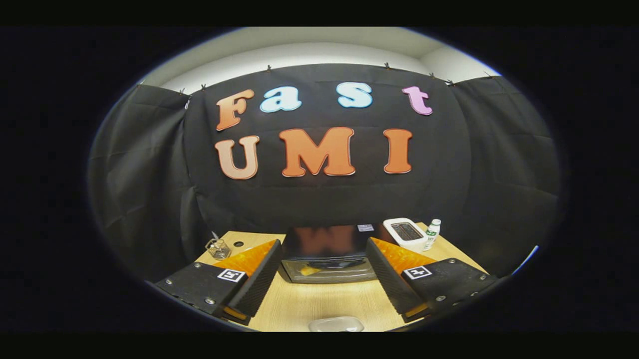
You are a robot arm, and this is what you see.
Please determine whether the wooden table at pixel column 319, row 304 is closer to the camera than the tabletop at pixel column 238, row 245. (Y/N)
Y
